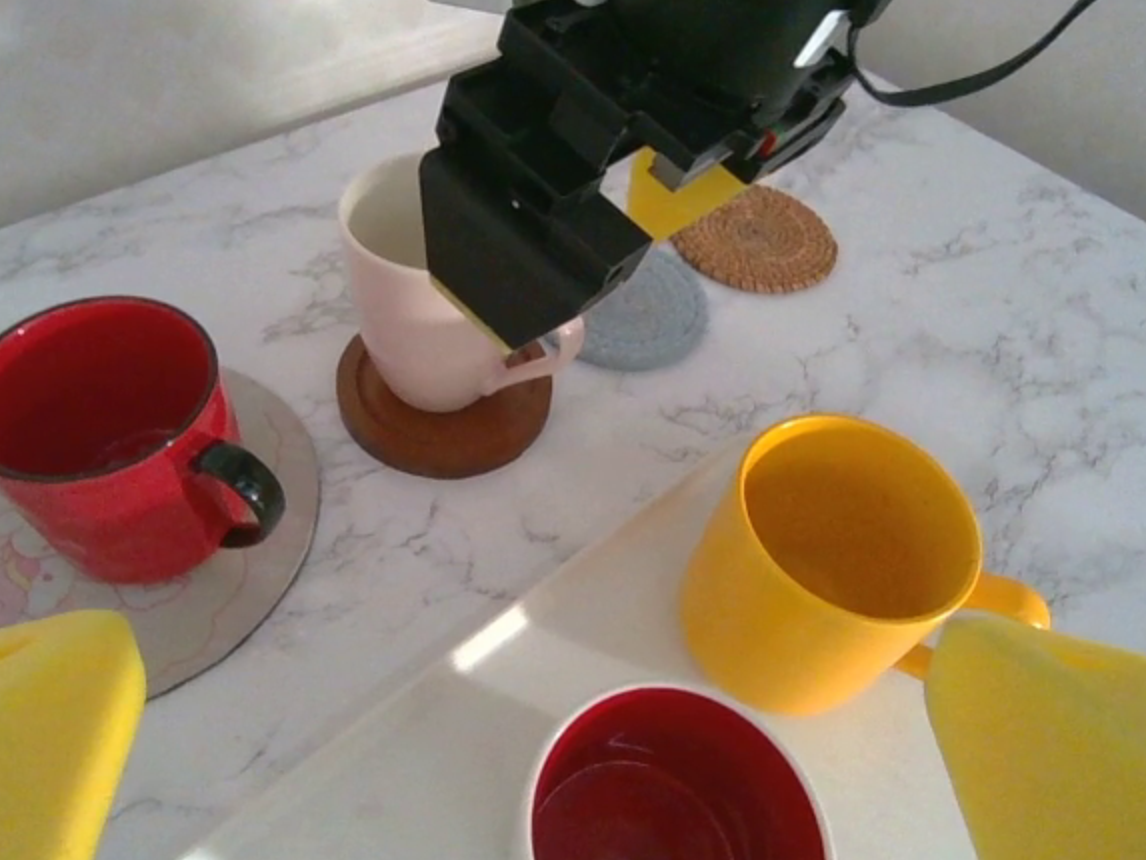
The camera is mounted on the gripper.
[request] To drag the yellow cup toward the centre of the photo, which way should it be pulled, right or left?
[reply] left
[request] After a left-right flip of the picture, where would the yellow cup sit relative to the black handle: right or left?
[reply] left
